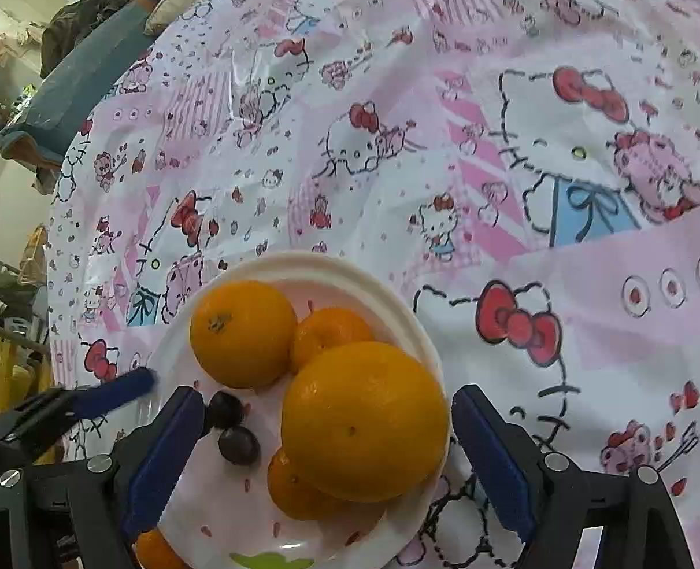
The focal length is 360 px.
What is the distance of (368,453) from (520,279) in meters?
0.104

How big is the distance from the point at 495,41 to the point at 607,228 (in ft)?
0.605

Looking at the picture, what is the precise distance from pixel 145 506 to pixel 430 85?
0.929ft

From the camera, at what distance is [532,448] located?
7.6 cm

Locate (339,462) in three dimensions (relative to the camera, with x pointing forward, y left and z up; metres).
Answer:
(0.113, 0.003, -0.062)

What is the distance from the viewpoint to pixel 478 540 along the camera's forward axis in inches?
4.57

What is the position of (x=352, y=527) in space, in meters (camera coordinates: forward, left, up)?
(0.142, -0.003, -0.116)

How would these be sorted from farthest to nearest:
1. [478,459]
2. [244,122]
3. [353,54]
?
[244,122], [353,54], [478,459]

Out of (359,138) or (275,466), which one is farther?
(359,138)

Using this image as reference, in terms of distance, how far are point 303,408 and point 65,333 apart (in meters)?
0.402

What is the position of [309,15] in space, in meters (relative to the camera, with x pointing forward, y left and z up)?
(0.327, 0.041, 0.313)

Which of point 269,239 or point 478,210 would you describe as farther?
point 269,239

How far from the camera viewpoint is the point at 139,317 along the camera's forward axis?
10.17 inches

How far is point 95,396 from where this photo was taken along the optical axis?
16.4 centimetres

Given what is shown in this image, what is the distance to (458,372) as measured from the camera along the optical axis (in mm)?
150

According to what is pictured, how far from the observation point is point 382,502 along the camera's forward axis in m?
0.141

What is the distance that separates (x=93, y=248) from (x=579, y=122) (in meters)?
0.450

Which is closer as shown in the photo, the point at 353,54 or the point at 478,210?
the point at 478,210

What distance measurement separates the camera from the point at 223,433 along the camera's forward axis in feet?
0.608

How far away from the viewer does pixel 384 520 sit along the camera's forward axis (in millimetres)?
132

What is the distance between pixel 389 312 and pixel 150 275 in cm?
21.7

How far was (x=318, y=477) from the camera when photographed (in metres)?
0.118

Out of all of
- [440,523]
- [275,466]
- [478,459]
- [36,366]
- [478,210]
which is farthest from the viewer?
[36,366]
